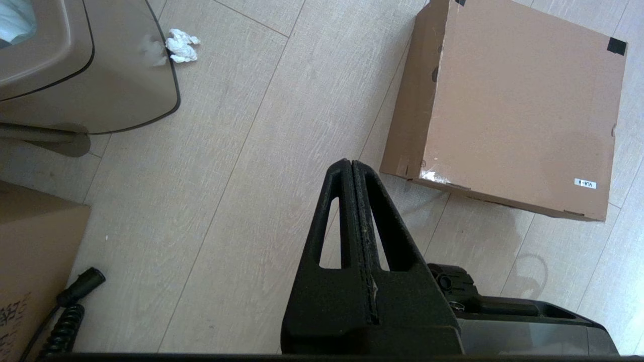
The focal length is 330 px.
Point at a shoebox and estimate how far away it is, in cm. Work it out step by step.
Position in the image: (512, 106)
Opposite edges: (402, 78), (615, 128)
Size in the image = √((615 - 402)² + (128 - 78)²) = 219 px
Actual size ≈ 37.6 cm
Distance = focal length · actual size / size in the image = 330 · 37.6 / 219 = 56.7 cm
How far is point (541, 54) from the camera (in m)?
0.543
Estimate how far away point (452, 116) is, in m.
0.502
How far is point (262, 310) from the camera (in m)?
0.646
